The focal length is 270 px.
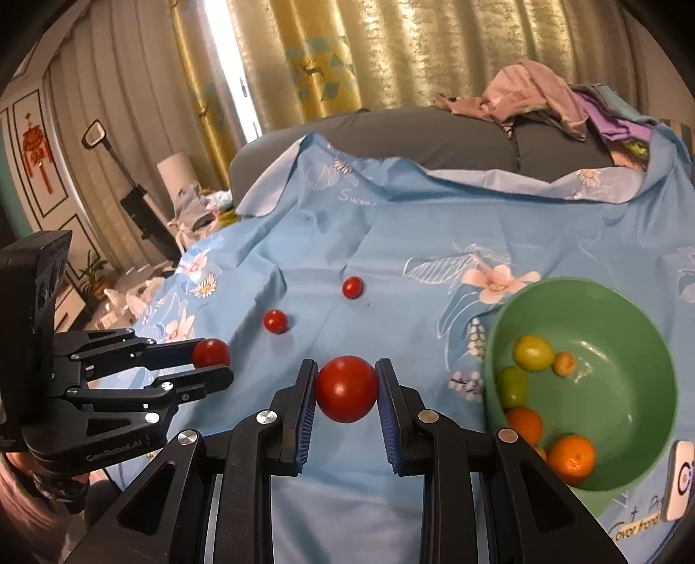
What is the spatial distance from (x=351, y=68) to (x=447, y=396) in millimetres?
1105

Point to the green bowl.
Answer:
(630, 329)

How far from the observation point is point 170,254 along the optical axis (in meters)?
1.276

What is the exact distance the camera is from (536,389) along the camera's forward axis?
200mm

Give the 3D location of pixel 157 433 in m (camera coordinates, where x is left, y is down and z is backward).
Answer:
(0.088, 0.063, -0.089)

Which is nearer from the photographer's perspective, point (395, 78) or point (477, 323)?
point (477, 323)

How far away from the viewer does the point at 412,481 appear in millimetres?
161

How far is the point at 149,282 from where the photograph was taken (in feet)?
2.324

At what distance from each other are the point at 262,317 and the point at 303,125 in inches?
22.92

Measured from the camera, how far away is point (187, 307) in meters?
0.409

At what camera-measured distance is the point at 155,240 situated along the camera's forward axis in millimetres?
1171

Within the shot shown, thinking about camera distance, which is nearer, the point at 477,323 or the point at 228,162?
the point at 477,323

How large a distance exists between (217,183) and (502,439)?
4.807 ft

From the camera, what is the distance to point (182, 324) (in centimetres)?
39.1

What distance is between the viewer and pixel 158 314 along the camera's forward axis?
42.8cm

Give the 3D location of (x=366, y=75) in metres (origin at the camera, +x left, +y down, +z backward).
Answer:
(-0.077, -0.826, -0.739)

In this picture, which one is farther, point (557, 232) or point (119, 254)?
point (119, 254)

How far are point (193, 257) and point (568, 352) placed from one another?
711 mm
